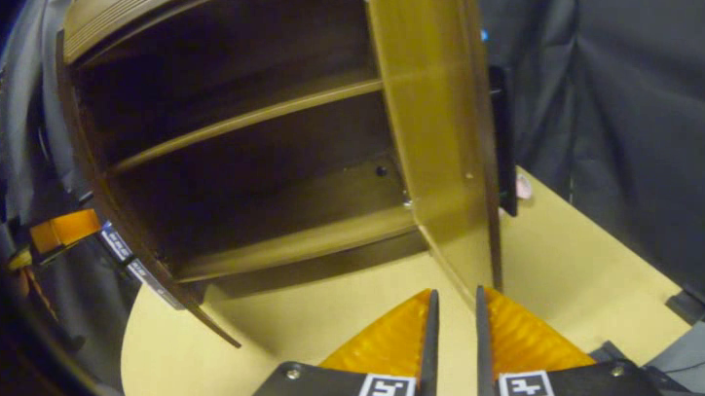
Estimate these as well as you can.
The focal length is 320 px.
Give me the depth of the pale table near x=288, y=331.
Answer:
roughly 22.2 inches
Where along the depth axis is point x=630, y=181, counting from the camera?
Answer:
roughly 28.9 inches
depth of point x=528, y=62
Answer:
roughly 30.3 inches
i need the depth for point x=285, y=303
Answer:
roughly 25.0 inches
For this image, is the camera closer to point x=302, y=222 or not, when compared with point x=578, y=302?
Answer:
no
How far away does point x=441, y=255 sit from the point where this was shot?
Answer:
roughly 17.3 inches
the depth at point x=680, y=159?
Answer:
roughly 19.5 inches
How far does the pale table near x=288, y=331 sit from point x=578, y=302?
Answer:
roughly 20.7 inches
